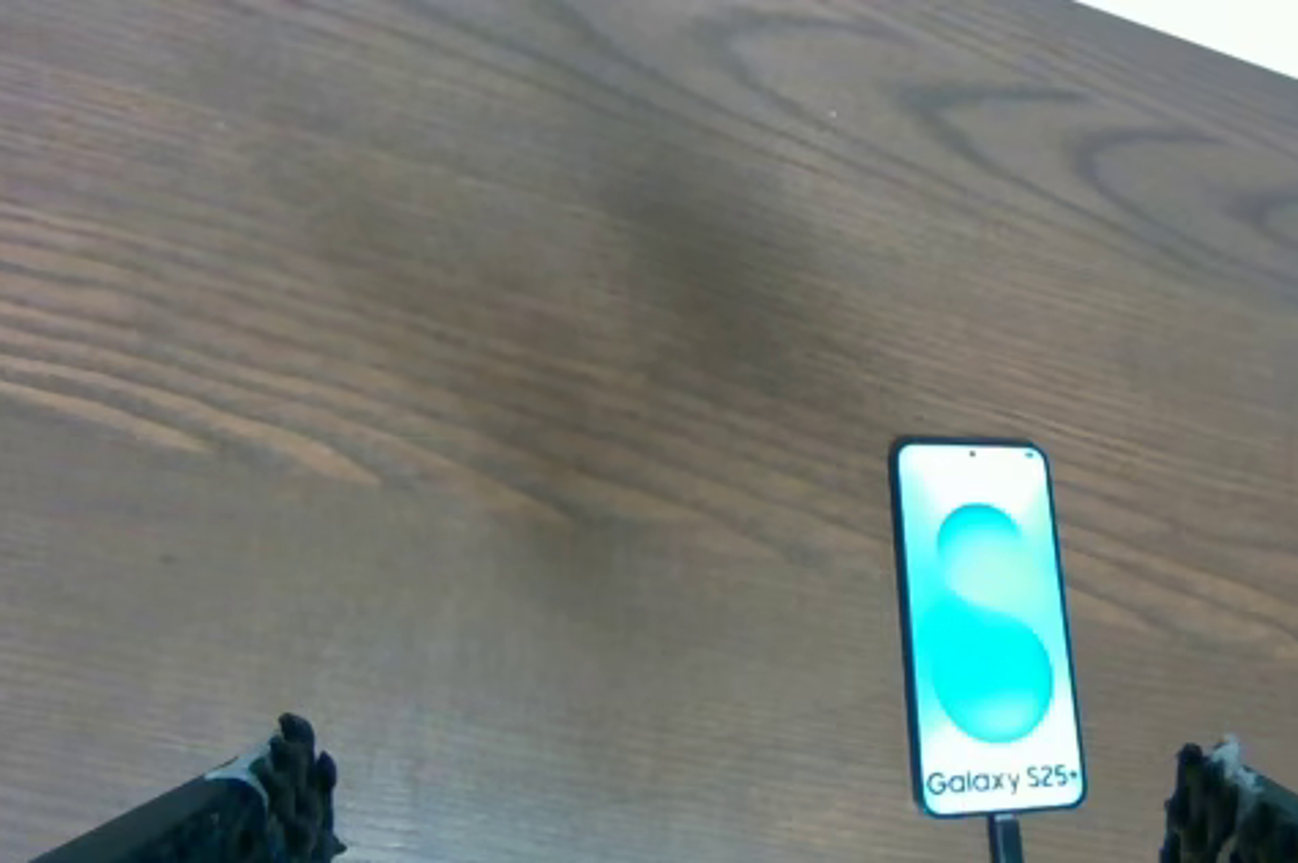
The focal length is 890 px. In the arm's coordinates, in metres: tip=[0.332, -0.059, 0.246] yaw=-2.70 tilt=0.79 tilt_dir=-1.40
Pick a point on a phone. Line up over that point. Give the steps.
Phone: pixel (996, 727)
Going straight down, the gripper lands at: (573, 774)
Gap right in the picture ≈ 0.170 m
Gap up in the picture ≈ 0.019 m
Picture right, in the arm's axes = (cos(yaw), sin(yaw)) = (cos(-2.70), sin(-2.70)) = (-0.904, -0.427)
Picture up, in the arm's axes = (-sin(yaw), cos(yaw)) = (0.427, -0.904)
Move = gap right * picture right + gap up * picture up = 0.170 * (-0.904, -0.427) + 0.019 * (0.427, -0.904) = (-0.146, -0.090) m
Target = tip + move = (0.332, -0.059) + (-0.146, -0.090) = (0.186, -0.149) m
Distance to move = sqrt((-0.146)^2 + (-0.090)^2) = 0.172 m
Lined up to begin with (within 0.02 m)? 0.172 >= 0.02, so no
